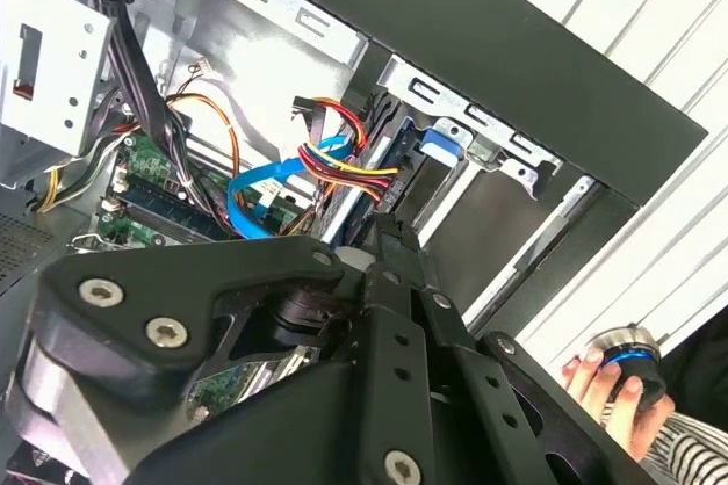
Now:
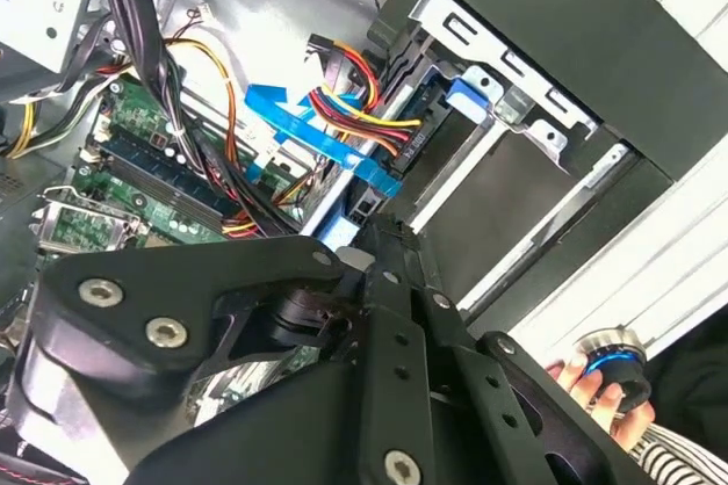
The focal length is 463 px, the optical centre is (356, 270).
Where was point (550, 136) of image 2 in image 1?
[521, 172]
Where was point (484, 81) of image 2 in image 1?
[454, 130]
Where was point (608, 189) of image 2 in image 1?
[579, 218]
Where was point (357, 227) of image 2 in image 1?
hidden
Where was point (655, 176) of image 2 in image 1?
[622, 203]
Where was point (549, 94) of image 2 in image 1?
[513, 139]
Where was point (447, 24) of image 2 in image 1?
[412, 88]
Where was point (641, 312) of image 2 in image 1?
[649, 312]
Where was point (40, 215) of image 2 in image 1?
hidden
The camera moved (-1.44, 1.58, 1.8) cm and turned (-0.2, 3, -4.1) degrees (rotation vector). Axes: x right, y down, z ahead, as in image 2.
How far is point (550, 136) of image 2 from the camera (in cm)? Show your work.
Match in image 1: (521, 172)
Lens distortion: small
Without the rotation = (521, 172) rotated by (0.2, -3, 4.1) degrees = (501, 183)
Parallax in x = 501 − 550 = -49 px
Pixels from centre = 501 − 356 = 145 px
Depth = (focal length × move right − pixels from centre × move ahead) / parallax = (463 × (-1.44) − 145 × 1.8) / (-49) = (-666.72 − 261) / (-49) = -927.72 / (-49) = 18.9 cm
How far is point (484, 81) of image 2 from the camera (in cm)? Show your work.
Match in image 1: (454, 130)
Lens distortion: small
Without the rotation = (454, 130) rotated by (0.2, -3, 4.1) degrees = (439, 136)
Parallax in y = 136 − 81 = 55 px
Pixels from centre = 136 − 270 = -134 px
Depth = (focal length × move down − pixels from centre × move ahead) / parallax = (463 × 1.58 − (-134) × 1.8) / 55 = (731.54 − (-241.2)) / 55 = 972.74 / 55 = 17.7 cm
